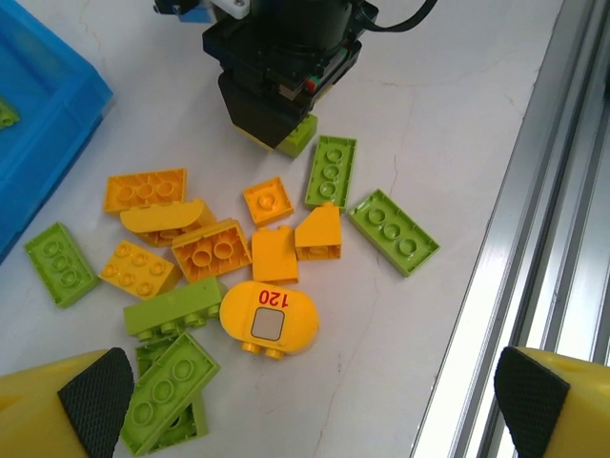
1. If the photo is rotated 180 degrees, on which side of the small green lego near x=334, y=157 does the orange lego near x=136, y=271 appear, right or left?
right
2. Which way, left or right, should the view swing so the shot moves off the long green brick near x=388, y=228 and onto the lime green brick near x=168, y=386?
left
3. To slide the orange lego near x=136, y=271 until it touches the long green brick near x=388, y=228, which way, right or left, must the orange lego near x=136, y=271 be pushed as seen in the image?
right
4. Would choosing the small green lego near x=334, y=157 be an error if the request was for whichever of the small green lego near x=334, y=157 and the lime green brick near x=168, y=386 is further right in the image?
no
